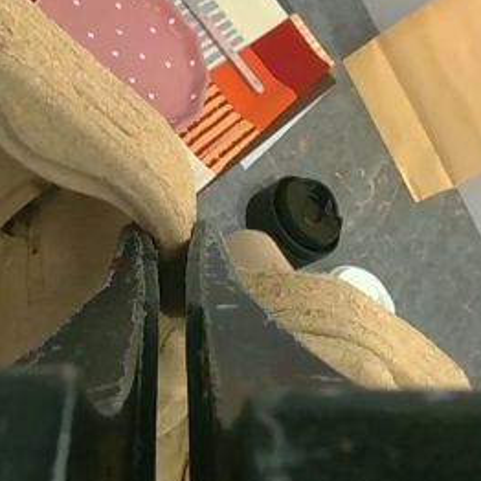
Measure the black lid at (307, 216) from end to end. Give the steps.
True size ≈ 7.2 cm
Opposite edges: (307, 178), (307, 248)
Size in pixels = 248 − 178 = 70 px
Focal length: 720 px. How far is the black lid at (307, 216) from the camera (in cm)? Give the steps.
Distance from the camera = focal length × true size / size in pixels = 720 × 7.2 / 70 = 74.1 cm
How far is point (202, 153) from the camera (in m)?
0.730
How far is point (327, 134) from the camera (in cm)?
87.0
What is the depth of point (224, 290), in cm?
10.2
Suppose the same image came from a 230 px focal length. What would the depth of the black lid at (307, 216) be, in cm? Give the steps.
Distance from the camera = focal length × true size / size in pixels = 230 × 7.2 / 70 = 23.7 cm
